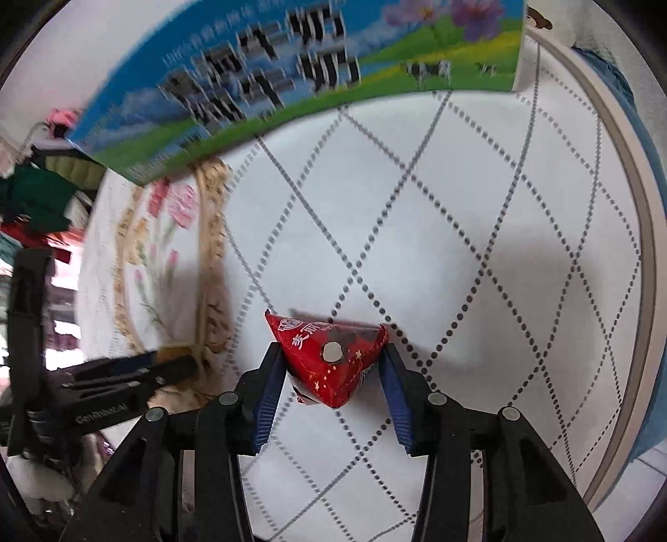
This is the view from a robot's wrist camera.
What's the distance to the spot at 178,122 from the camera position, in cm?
13.6

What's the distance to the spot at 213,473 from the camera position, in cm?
4.3

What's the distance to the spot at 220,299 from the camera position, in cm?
16.3

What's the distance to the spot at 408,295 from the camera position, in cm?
12.0

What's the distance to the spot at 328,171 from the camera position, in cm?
13.9

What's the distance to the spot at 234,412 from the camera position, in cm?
6.9

